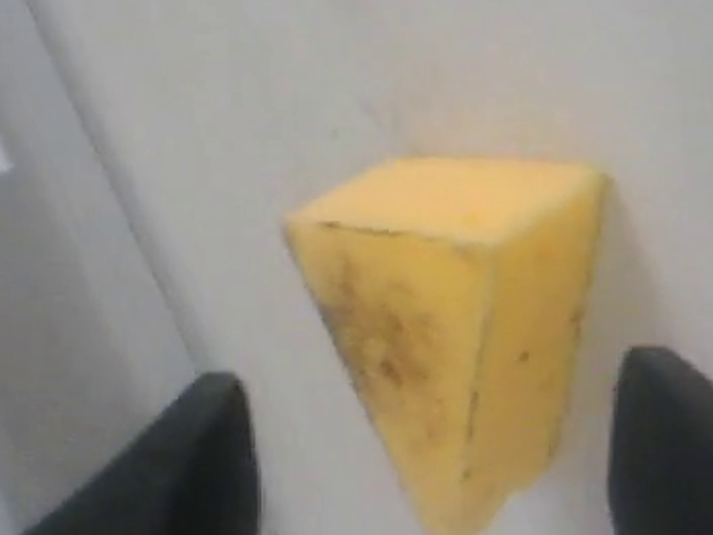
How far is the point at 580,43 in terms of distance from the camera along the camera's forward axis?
0.525 feet

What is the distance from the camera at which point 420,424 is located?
6.83 inches

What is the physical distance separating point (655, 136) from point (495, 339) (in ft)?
0.135

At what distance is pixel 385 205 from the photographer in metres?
0.172

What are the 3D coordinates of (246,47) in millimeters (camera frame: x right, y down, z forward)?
(-25, -51, 231)

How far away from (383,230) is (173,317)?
0.165 m

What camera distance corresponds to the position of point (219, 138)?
10.04 inches

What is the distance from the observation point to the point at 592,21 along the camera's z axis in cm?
15.6

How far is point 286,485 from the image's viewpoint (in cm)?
29.9

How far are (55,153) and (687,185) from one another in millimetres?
207

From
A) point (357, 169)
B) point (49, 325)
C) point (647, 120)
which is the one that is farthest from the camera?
point (49, 325)

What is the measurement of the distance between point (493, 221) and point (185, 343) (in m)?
0.178

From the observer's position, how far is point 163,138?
0.277 m

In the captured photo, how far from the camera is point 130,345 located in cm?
31.8

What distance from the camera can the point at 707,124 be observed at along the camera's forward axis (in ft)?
0.485

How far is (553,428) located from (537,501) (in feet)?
0.087

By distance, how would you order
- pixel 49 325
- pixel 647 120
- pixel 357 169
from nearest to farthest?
pixel 647 120 → pixel 357 169 → pixel 49 325

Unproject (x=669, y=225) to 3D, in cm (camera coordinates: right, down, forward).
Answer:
(5.1, -0.7, 16.0)

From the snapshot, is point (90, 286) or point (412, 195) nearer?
point (412, 195)

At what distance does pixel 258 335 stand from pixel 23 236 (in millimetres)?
76

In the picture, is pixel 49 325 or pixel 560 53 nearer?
pixel 560 53

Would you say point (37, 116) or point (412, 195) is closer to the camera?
point (412, 195)

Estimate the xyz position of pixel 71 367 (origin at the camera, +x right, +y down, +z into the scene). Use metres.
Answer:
(-0.084, 0.029, 0.303)
